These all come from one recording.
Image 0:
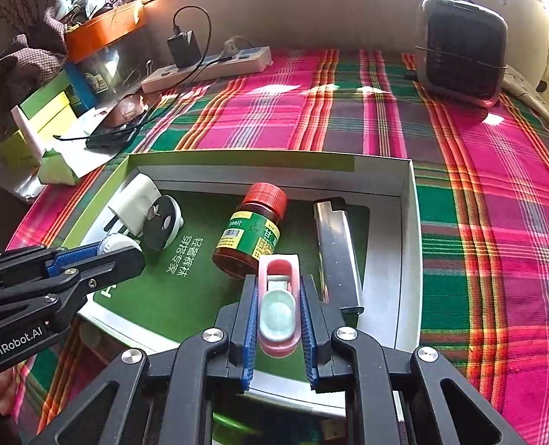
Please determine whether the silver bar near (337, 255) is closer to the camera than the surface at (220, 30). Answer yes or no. yes
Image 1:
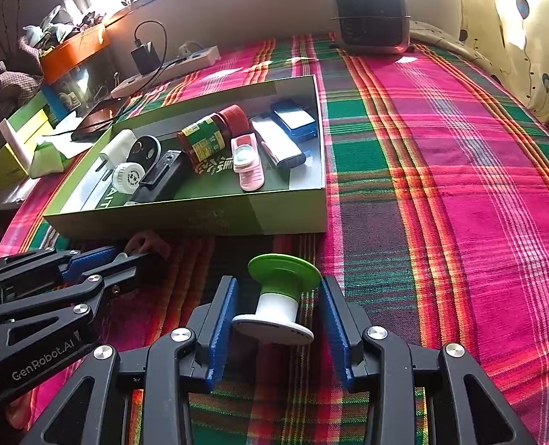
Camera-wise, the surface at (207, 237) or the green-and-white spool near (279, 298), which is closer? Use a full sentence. Comparing how far the surface at (207, 237) and the green-and-white spool near (279, 298) are from the camera, the nearer is the green-and-white spool near (279, 298).
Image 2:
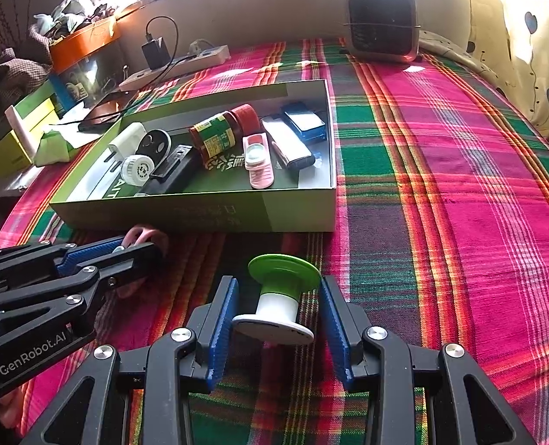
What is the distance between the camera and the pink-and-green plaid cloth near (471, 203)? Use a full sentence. The distance from the camera to the pink-and-green plaid cloth near (471, 203) is 0.146 m.
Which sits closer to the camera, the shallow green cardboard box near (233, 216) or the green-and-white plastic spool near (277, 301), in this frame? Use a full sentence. Looking at the shallow green cardboard box near (233, 216) and the green-and-white plastic spool near (277, 301), what sits nearer the lens is the green-and-white plastic spool.
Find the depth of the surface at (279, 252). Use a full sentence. The photo places the surface at (279, 252) at a depth of 0.152 m.
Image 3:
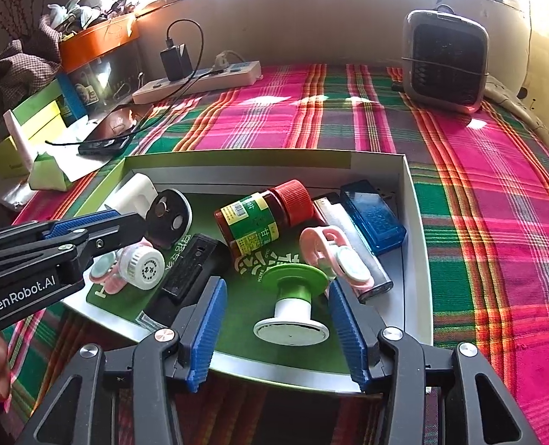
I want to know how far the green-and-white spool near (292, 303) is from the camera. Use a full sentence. The camera sees the green-and-white spool near (292, 303) at a depth of 0.114 m.
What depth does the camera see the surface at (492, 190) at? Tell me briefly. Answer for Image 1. The depth at the surface at (492, 190) is 0.137 m.
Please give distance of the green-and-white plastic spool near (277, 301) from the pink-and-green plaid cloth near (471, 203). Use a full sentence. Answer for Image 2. Going straight from the green-and-white plastic spool near (277, 301) to the pink-and-green plaid cloth near (471, 203) covers 0.147 m.
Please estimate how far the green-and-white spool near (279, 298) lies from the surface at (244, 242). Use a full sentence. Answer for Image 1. The green-and-white spool near (279, 298) and the surface at (244, 242) are 0.060 m apart.
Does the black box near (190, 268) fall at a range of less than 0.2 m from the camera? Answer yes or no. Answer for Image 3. yes
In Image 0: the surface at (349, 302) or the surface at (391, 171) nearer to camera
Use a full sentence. Comparing how far the surface at (349, 302) and the surface at (391, 171) are from the camera, the nearer is the surface at (349, 302).
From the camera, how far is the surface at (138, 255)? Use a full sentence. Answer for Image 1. Relative to the camera, the surface at (138, 255) sits at a depth of 0.140 m.
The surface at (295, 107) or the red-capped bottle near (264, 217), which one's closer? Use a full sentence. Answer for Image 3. Of the red-capped bottle near (264, 217) and the surface at (295, 107), the camera is closer to the red-capped bottle near (264, 217).
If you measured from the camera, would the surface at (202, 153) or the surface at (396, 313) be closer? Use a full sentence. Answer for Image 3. In the depth comparison of the surface at (202, 153) and the surface at (396, 313), the closer one is the surface at (396, 313).
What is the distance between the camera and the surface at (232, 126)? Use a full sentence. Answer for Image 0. From the lens, the surface at (232, 126) is about 0.280 m away.
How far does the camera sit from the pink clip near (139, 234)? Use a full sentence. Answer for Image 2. The estimated depth of the pink clip near (139, 234) from the camera is 0.150 m.
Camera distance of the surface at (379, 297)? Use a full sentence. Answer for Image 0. The surface at (379, 297) has a depth from the camera of 0.138 m.
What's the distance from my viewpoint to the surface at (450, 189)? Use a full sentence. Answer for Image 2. The photo places the surface at (450, 189) at a depth of 0.157 m.
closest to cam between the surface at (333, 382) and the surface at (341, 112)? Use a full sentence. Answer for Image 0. For the surface at (333, 382) versus the surface at (341, 112), closer to the camera is the surface at (333, 382).
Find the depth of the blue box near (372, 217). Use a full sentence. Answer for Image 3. The blue box near (372, 217) appears at a camera distance of 0.155 m.
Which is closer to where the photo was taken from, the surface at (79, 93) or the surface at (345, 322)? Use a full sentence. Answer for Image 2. Between the surface at (79, 93) and the surface at (345, 322), the one that comes first in depth is the surface at (345, 322).
